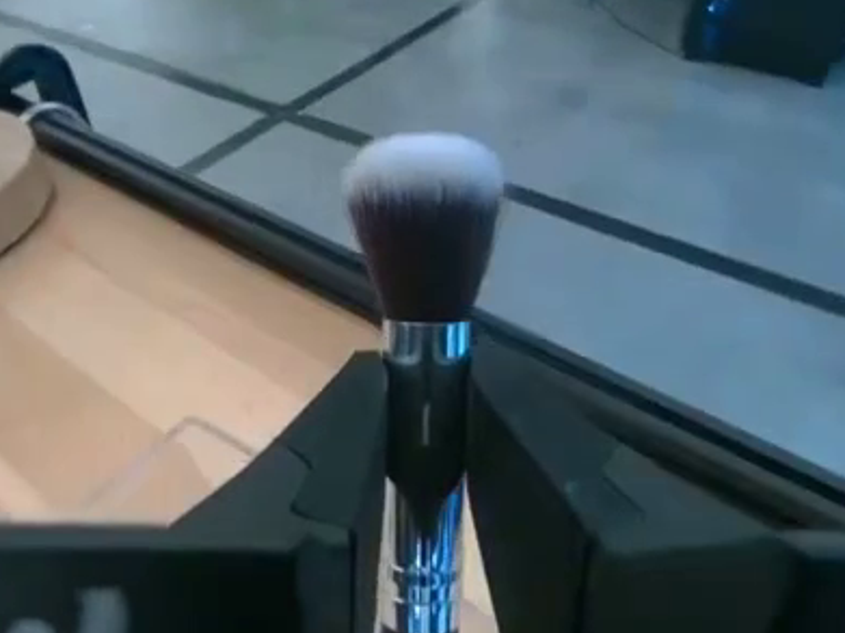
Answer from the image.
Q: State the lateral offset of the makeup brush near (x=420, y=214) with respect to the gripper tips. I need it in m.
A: Left by 0.002 m.
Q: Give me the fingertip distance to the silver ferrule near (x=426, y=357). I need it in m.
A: 0.017 m.
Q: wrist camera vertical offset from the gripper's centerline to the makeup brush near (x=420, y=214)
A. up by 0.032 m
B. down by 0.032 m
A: A. up by 0.032 m
